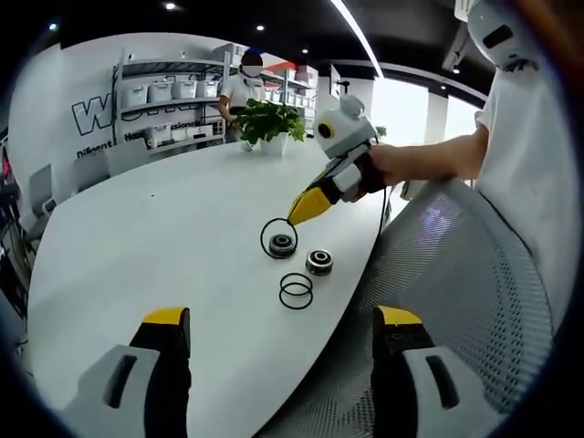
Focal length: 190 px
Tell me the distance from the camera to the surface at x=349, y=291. 0.25 m.
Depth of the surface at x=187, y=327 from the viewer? 0.09 m.
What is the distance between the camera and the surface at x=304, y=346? 0.18 m.
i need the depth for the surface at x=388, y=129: 4.50 m.
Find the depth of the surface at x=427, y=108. 3.62 m.
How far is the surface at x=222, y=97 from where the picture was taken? 1.39 m.
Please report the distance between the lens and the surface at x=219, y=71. 2.20 m.
